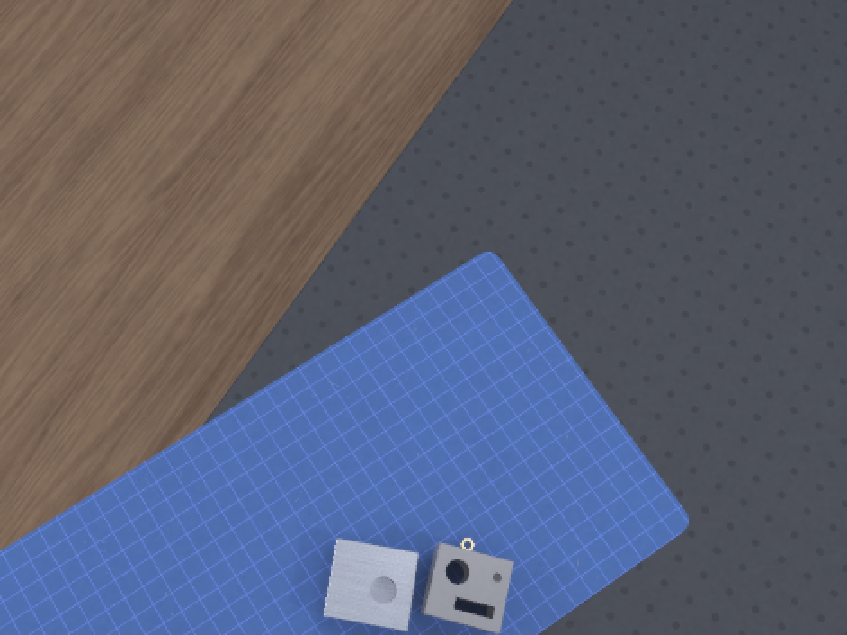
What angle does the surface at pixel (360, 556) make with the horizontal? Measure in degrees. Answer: 0°
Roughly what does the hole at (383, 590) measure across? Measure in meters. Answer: 0.021 meters
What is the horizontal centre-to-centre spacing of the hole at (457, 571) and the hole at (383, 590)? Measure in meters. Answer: 0.060 meters
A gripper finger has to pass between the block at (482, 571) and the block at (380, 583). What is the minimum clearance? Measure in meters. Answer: 0.010 meters
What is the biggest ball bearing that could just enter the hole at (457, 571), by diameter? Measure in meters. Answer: 0.019 meters
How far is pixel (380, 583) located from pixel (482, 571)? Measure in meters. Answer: 0.085 meters
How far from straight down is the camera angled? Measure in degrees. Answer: 17°
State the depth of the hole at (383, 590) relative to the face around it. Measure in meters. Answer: 0.012 meters
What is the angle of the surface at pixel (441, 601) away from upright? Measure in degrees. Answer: 90°
